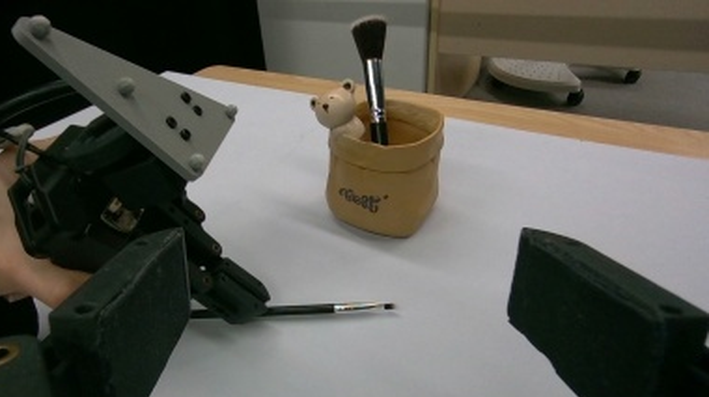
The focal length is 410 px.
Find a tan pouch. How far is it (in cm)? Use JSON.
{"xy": [383, 185], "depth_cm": 26.6}
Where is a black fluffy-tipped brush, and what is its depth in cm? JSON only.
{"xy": [370, 27], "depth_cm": 28.5}
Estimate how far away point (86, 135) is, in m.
0.164
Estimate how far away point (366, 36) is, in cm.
28.6
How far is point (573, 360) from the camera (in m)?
0.080
